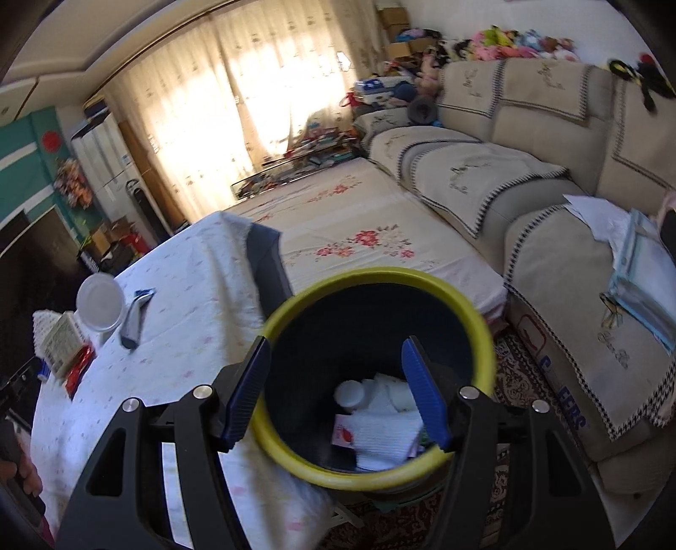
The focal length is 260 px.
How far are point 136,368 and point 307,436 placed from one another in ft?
0.742

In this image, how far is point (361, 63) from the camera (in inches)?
77.14

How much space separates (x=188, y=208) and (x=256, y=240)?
2615mm

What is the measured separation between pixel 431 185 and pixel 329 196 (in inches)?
32.11

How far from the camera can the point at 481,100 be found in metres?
1.104

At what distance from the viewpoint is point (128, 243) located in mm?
1770

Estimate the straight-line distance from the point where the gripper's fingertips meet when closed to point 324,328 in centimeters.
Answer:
18.6

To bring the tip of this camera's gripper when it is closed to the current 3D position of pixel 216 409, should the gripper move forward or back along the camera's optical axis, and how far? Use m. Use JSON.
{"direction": "back", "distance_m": 0.061}

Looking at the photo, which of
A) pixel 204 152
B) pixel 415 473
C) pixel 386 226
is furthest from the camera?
pixel 204 152

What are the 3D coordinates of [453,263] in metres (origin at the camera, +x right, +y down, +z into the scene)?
(0.437, -0.049, 0.898)

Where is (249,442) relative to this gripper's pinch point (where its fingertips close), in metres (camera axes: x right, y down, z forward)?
(-0.065, 0.086, 0.028)

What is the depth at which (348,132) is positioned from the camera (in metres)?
2.330

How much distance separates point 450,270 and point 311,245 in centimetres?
68.6

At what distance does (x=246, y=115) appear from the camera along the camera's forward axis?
2135 mm

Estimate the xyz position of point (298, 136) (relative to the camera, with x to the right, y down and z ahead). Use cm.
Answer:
(-38.5, -144.1, 236.9)

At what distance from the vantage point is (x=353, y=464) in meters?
0.284

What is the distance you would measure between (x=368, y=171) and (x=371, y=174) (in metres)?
0.096

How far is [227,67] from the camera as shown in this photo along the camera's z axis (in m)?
1.755

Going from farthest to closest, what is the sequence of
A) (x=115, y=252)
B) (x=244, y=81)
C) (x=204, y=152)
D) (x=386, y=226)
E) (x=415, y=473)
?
(x=204, y=152), (x=244, y=81), (x=115, y=252), (x=386, y=226), (x=415, y=473)

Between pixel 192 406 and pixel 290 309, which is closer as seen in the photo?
pixel 192 406

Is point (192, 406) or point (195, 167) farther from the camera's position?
point (195, 167)

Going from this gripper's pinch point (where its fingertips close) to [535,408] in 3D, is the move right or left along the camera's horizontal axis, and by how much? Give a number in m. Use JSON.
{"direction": "right", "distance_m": 0.062}

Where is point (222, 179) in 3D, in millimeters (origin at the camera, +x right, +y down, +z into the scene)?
(-1204, -1039, 2456)

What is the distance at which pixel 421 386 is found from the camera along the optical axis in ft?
0.275

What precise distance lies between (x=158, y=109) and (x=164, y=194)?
3.152 feet

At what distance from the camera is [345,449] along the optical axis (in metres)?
0.303

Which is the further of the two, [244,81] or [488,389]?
[244,81]
